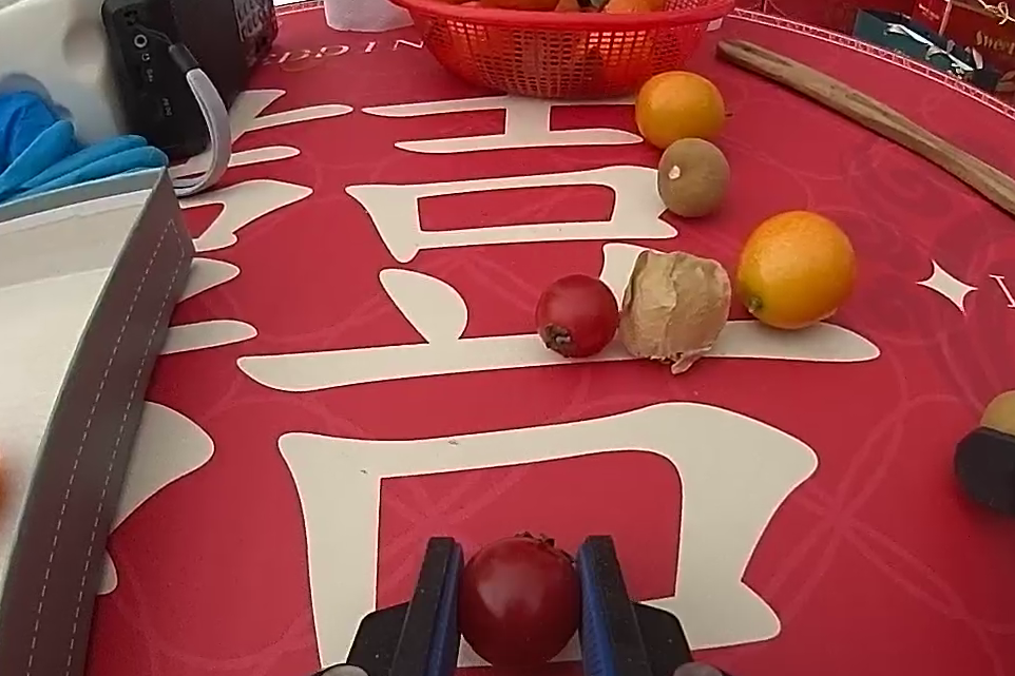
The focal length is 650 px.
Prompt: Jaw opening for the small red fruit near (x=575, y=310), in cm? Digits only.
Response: 2.1

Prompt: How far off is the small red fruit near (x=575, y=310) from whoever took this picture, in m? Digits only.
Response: 0.161

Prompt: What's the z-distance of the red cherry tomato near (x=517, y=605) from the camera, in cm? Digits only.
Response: 10.7

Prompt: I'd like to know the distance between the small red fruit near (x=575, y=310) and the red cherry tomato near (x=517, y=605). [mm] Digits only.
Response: 80

